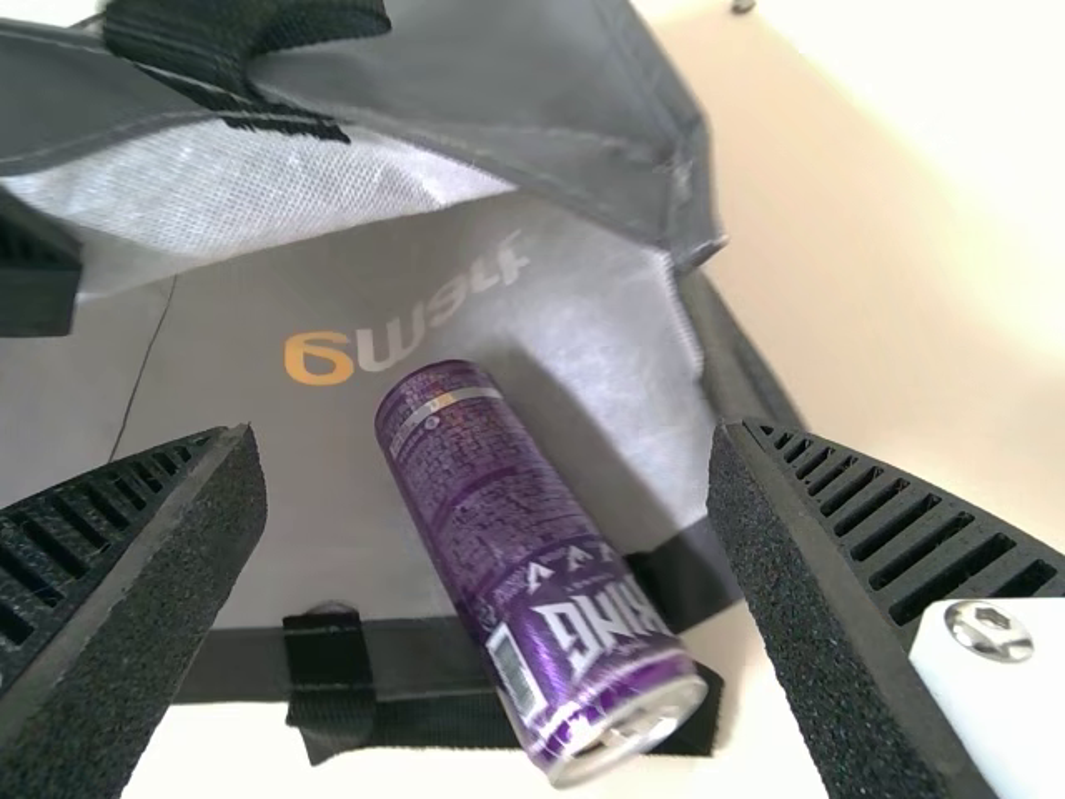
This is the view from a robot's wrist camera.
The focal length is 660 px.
What's the minimum gripper opening that fits around the can?
Answer:
approx. 5.9 centimeters
Let me know the length of the can.
Answer:
approx. 17.3 centimeters
